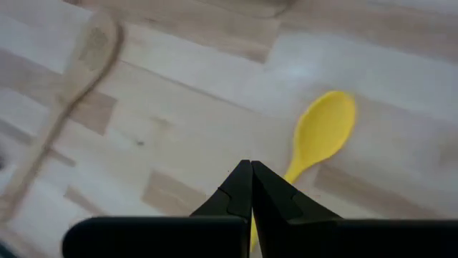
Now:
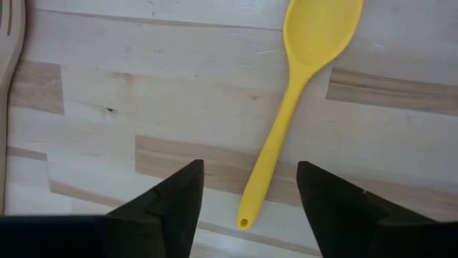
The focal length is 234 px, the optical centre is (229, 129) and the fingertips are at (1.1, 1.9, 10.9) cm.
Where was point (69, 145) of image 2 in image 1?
[96, 161]
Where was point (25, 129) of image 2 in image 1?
[70, 138]
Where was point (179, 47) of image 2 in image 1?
[210, 114]
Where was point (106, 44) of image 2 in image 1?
[157, 96]
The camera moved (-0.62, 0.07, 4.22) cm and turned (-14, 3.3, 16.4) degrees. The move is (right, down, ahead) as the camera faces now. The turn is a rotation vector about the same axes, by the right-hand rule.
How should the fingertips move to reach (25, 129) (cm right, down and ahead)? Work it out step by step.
Match in image 1: (70, 138)
Lens distortion: small
Corrected for the turn = (70, 138) rotated by (14, -3.3, -16.4) degrees = (51, 129)
Parallax in x = 51 − 25 = 26 px
Pixels from centre = 51 − 229 = -178 px
Depth = (focal length × move right − pixels from centre × move ahead) / parallax = (234 × (-0.62) − (-178) × 4.22) / 26 = (-145.08 − (-751.16)) / 26 = 606.08 / 26 = 23.3 cm
Right of the camera ≈ -20.5 cm
Down from the camera ≈ -0.1 cm
From the fingertips = (right, down, depth) − fingertips = (-20.5, -0.1, 23.3) − (1.1, 1.9, 10.9) = (-21.6, -2.0, 12.4) cm
If I closed now, would that point be between the fingertips? no
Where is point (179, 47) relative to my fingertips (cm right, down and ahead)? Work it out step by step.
Match in image 1: (210, 114)
Lens distortion: small
Corrected for the turn = (210, 114) rotated by (14, -3.3, -16.4) degrees = (183, 63)
Parallax in y = 63 − 47 = 16 px
Pixels from centre = 63 − 129 = -66 px
Depth = (focal length × move down − pixels from centre × move ahead) / parallax = (234 × 0.07 − (-66) × 4.22) / 16 = (16.38 − (-278.52)) / 16 = 294.9 / 16 = 18.4 cm
Right of the camera = (x − centre x) × depth / focal length = (179 − 229) × 18.4 / 234 = -3.9 cm
Down from the camera = (y − centre y) × depth / focal length = (47 − 129) × 18.4 / 234 = -6.4 cm
From the fingertips = (right, down, depth) − fingertips = (-3.9, -6.4, 18.4) − (1.1, 1.9, 10.9) = (-5.0, -8.3, 7.5) cm
If I closed now, would that point be between the fingertips? no
